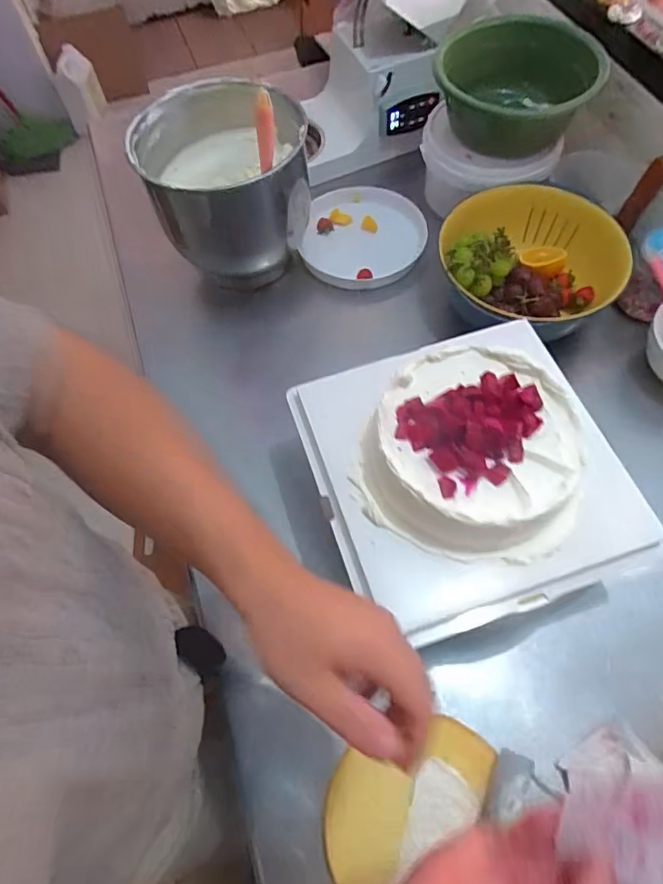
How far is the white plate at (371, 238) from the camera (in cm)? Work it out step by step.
Endpoints: (301, 241), (427, 241)
Real size ≈ 19.6 cm
Apparent size = 427 − 301 = 126 px
Focal length ≈ 540 px
Depth = focal length × real size / apparent size = 540 × 19.6 / 126 = 84.0 cm
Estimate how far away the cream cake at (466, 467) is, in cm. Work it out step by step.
Endpoints: (349, 478), (581, 478)
Real size ≈ 21.2 cm
Apparent size = 581 − 349 = 232 px
Depth = focal length × real size / apparent size = 540 × 21.2 / 232 = 49.3 cm
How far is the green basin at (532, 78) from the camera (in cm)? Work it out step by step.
Endpoints: (433, 72), (610, 72)
Real size ≈ 26.6 cm
Apparent size = 610 − 433 = 177 px
Depth = focal length × real size / apparent size = 540 × 26.6 / 177 = 81.2 cm
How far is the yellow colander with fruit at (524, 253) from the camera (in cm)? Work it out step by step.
Endpoints: (440, 262), (633, 262)
Real size ≈ 26.9 cm
Apparent size = 633 − 440 = 193 px
Depth = focal length × real size / apparent size = 540 × 26.9 / 193 = 75.3 cm
